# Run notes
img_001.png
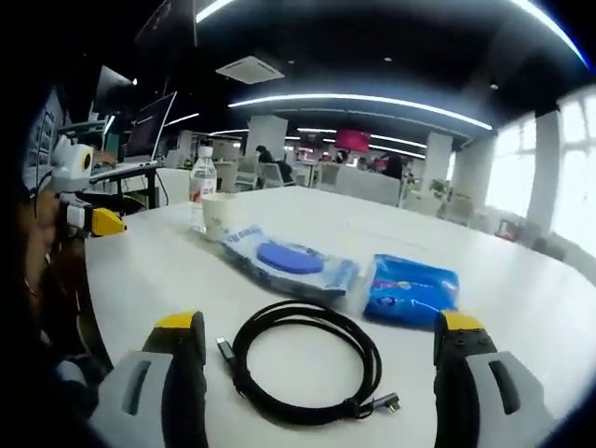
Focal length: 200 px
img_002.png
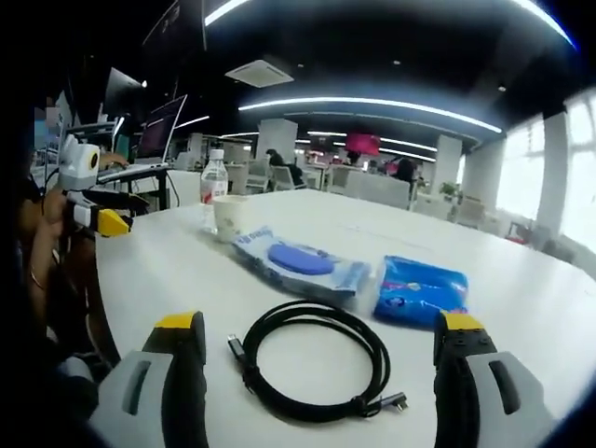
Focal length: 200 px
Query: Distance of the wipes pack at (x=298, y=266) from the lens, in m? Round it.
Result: The depth is 0.3 m.
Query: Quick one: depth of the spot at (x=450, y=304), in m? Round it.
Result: Estimated at 0.2 m.
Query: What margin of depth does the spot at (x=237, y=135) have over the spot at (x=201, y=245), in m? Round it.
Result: 4.4 m more distance.
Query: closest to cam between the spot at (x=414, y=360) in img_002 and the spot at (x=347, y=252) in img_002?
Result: The spot at (x=414, y=360) in img_002 is nearer the lens.
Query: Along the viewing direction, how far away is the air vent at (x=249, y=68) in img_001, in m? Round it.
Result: It's roughly 2.4 m from the lens.
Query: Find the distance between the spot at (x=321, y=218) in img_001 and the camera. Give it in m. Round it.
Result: Roughly 0.6 m from the viewpoint.
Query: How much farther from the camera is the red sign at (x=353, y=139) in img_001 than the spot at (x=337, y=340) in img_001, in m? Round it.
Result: About 3.0 m.
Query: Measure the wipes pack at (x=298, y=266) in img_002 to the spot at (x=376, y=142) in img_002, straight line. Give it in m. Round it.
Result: Best guess: 3.5 m.
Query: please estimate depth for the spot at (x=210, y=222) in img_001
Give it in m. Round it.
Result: Depth: 0.3 m.
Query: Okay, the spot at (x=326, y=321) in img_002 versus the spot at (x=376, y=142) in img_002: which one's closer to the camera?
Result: That would be the spot at (x=326, y=321) in img_002.
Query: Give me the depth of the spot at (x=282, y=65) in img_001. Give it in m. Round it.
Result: It's 2.5 m away.
